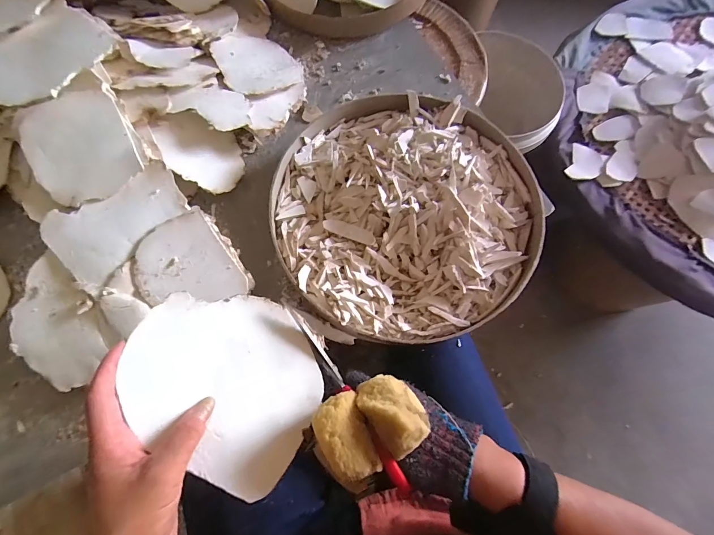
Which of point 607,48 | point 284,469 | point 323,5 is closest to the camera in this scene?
point 284,469

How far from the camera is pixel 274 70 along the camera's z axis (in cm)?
47.2

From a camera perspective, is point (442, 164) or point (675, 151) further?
point (675, 151)

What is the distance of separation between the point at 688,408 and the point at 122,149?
1.287 meters

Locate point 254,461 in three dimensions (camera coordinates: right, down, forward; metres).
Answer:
(-0.079, 0.151, 0.275)

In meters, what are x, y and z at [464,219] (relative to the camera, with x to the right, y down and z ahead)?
(0.114, -0.051, 0.374)

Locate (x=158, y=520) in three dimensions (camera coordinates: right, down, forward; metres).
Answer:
(-0.124, 0.157, 0.221)

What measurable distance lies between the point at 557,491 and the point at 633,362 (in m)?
0.840

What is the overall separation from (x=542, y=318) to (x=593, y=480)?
0.374 metres

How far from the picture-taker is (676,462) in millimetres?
883

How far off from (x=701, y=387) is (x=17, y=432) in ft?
4.306

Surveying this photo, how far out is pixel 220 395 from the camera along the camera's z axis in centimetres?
28.5

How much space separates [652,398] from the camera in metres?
0.901

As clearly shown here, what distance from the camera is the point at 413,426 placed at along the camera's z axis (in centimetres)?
24.9

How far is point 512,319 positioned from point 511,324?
1.2cm

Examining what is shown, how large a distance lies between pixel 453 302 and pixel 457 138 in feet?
0.649

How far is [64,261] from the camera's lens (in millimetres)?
345

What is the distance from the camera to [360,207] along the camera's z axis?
1.310 feet

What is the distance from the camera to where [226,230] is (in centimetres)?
42.9

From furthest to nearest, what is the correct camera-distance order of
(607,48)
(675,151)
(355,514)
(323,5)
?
1. (607,48)
2. (675,151)
3. (323,5)
4. (355,514)

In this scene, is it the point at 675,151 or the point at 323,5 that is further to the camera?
the point at 675,151

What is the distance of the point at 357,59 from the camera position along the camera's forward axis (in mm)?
510

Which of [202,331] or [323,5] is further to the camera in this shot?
[323,5]
